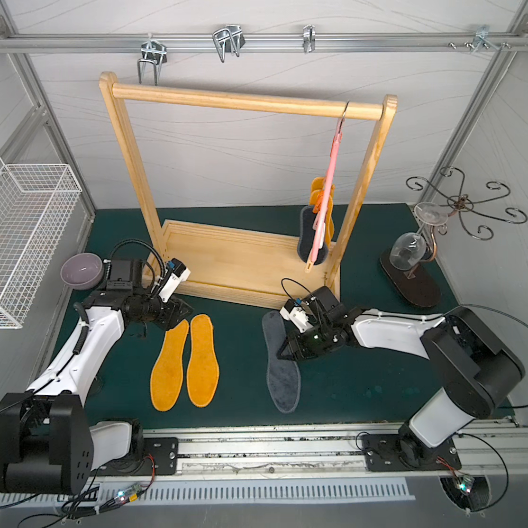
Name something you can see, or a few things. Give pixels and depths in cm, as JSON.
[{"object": "metal glass holder stand", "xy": [420, 285], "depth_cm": 102.6}, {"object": "aluminium top rail", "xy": [7, 38], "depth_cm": 78.5}, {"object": "wine glass", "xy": [407, 252], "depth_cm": 87.0}, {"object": "aluminium base rail", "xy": [300, 455], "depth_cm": 76.6}, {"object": "white wire basket", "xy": [11, 243], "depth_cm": 72.6}, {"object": "purple bowl", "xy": [80, 271], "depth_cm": 102.5}]
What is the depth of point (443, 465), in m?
0.739
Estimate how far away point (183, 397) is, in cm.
83.5
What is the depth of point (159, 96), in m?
0.653
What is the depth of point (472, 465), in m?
0.753
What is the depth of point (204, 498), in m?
0.706
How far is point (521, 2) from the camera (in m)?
0.788
